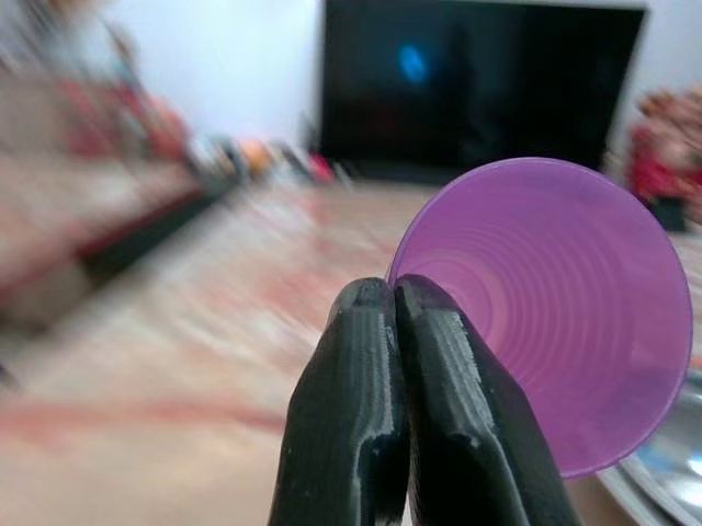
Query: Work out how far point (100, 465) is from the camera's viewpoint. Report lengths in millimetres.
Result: About 258 millimetres.
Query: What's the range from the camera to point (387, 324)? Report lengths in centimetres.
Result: About 7.2 centimetres.
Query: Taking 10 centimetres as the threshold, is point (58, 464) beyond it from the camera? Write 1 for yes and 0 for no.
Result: 1
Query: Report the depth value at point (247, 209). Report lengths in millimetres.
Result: About 827 millimetres.
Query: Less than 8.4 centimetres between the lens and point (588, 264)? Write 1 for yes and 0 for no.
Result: 0
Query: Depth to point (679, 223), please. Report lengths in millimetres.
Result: About 761 millimetres.
